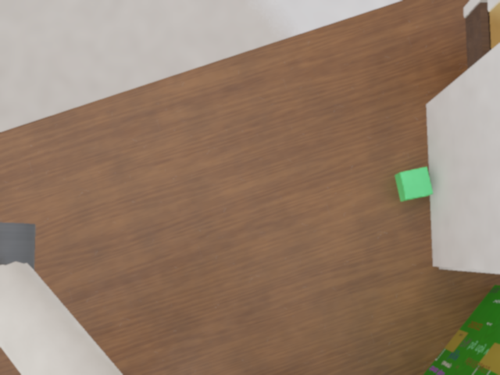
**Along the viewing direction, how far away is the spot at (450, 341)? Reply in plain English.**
The depth is 93.7 centimetres.

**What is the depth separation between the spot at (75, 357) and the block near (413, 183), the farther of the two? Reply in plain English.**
About 40.5 centimetres.

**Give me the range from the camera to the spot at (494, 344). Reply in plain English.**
80.1 centimetres from the camera.

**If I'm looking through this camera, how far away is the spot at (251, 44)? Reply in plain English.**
Somewhere near 193.9 centimetres.

